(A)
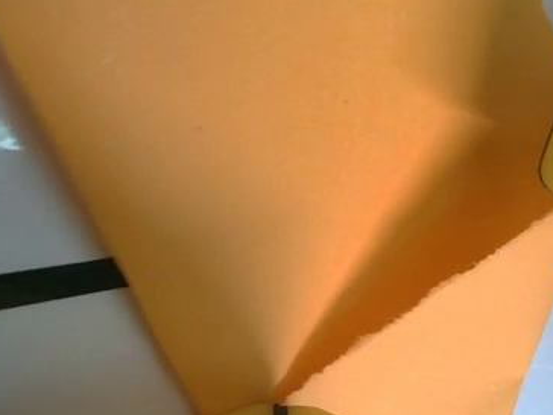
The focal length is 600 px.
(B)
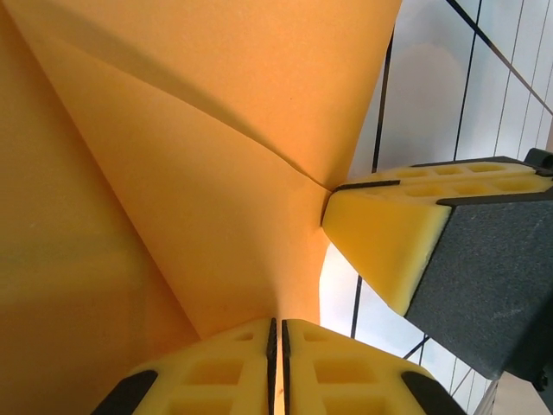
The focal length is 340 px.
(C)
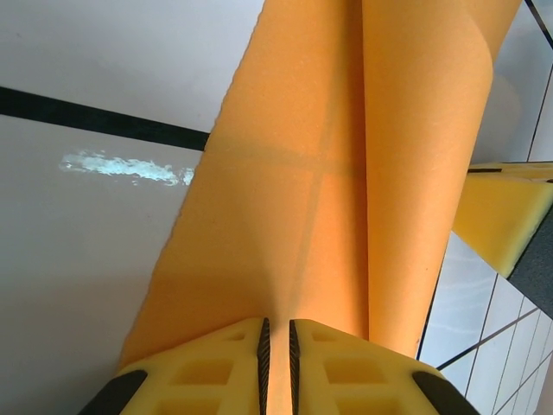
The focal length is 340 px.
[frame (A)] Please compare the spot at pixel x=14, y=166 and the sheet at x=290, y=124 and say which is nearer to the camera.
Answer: The spot at pixel x=14, y=166
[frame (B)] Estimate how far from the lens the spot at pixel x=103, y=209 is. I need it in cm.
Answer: 6.8 centimeters
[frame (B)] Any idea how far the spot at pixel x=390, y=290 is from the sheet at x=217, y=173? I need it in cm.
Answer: 6.0 centimeters
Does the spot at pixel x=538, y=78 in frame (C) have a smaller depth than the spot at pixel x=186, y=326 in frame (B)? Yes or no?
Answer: No
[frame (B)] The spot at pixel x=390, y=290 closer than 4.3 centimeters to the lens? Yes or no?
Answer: No
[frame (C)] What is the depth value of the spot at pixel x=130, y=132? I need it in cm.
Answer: 6.2 centimeters
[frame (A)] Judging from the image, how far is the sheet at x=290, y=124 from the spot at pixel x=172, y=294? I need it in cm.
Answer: 3.0 centimeters
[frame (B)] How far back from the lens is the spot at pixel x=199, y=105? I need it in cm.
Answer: 7.8 centimeters
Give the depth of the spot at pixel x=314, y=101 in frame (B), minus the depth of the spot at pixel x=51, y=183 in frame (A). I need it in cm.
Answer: 4.1 centimeters
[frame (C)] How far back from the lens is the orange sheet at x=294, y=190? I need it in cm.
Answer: 9.1 centimeters
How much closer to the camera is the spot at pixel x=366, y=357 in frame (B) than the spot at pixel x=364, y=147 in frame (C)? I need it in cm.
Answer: 3.7 centimeters
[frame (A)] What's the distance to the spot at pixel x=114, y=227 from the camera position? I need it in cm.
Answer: 7.1 centimeters
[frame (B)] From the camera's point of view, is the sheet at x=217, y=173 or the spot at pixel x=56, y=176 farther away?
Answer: The sheet at x=217, y=173
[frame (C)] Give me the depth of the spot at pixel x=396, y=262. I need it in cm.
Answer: 10.5 centimeters
